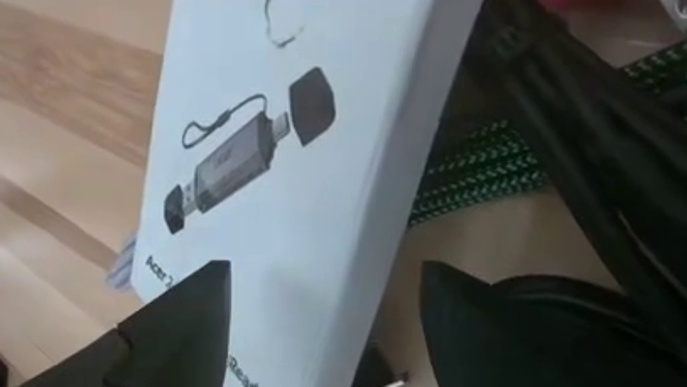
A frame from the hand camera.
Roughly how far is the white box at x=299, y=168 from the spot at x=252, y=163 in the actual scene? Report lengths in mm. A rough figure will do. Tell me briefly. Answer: About 16 millimetres.
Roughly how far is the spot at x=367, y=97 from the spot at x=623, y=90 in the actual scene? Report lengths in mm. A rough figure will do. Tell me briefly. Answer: About 46 millimetres.
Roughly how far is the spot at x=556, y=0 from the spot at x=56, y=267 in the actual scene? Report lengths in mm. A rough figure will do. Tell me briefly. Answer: About 254 millimetres.
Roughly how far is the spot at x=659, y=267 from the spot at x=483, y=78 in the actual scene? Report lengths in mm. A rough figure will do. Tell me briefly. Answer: About 46 millimetres.
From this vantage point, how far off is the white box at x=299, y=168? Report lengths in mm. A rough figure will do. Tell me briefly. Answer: Looks like 114 millimetres.
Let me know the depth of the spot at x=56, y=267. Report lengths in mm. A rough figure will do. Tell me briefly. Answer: Maybe 262 millimetres.
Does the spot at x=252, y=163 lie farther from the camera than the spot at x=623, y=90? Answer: yes
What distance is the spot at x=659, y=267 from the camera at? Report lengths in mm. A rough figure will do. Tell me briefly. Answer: Roughly 101 millimetres.
